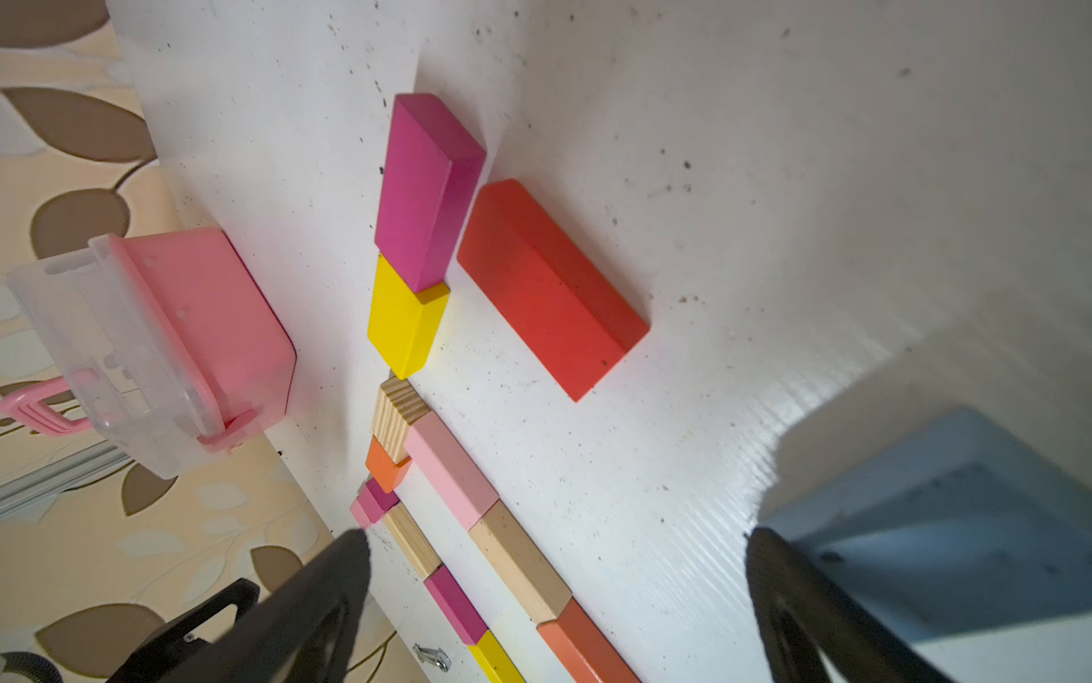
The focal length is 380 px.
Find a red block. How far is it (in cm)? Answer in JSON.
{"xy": [536, 276], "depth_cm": 10.7}
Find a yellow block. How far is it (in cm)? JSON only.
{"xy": [407, 314], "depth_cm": 16.2}
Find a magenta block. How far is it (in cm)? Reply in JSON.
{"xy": [434, 155], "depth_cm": 11.5}
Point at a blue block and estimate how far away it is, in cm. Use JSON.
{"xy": [950, 532], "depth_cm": 7.1}
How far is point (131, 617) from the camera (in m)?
0.619
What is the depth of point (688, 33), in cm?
7.7
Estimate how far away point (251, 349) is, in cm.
33.8
